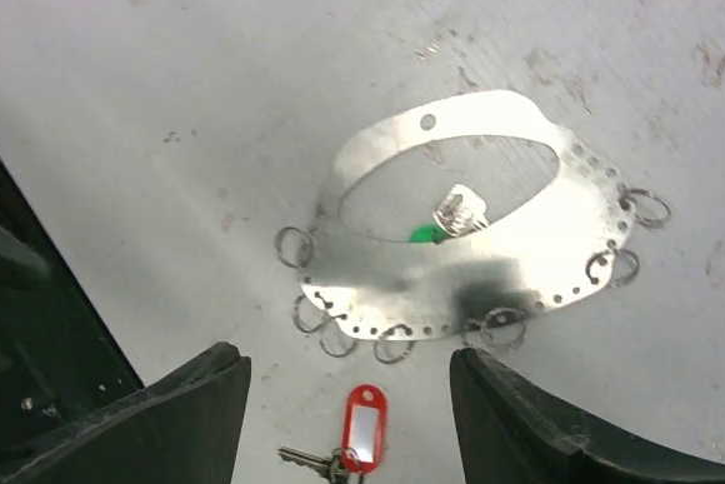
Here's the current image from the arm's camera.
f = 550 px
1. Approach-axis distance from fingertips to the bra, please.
can't see any bra
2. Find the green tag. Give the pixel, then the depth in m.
column 416, row 233, 0.287 m
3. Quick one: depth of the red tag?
0.300 m
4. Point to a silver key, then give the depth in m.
column 460, row 211, 0.281 m
